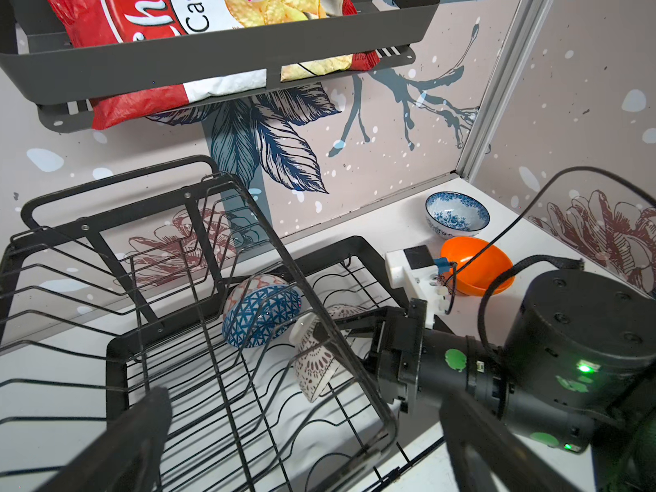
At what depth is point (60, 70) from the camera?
0.563ft

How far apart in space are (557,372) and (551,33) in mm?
673

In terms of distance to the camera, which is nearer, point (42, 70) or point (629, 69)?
point (42, 70)

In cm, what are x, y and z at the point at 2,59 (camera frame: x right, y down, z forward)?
(-20.9, -11.3, 15.6)

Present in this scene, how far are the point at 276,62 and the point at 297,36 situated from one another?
0.093ft

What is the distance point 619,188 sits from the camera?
57.0 centimetres

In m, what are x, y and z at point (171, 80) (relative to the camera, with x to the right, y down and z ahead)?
(-0.131, -0.129, 0.215)

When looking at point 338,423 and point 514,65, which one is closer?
point 338,423

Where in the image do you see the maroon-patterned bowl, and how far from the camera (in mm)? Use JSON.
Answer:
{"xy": [314, 367], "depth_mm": 282}

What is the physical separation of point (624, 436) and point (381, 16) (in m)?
0.349

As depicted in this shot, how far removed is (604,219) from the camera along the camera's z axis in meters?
0.607

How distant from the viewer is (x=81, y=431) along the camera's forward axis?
33.1 cm

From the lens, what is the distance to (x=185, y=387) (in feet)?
1.188

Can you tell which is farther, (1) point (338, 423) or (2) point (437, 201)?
(2) point (437, 201)

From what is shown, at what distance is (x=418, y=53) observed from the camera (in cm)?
53.0

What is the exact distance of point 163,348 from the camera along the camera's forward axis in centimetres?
39.3

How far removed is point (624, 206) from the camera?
575 millimetres

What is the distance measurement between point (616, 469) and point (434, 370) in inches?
3.99
